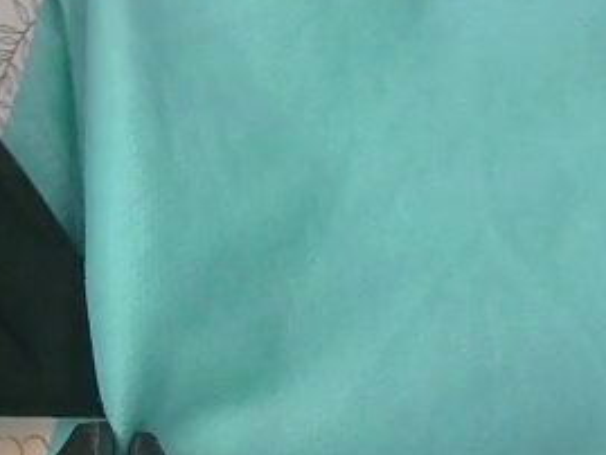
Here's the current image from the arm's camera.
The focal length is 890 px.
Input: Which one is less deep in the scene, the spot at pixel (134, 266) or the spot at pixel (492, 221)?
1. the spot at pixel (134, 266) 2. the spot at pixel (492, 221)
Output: 1
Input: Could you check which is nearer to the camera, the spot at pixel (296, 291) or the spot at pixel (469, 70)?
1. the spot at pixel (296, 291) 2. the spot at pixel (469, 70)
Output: 1
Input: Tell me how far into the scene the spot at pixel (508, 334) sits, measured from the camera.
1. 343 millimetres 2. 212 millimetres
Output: 2
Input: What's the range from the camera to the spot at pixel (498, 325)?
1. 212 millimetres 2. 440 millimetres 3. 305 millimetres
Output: 1
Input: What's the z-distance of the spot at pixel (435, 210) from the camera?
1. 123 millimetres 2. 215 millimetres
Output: 2
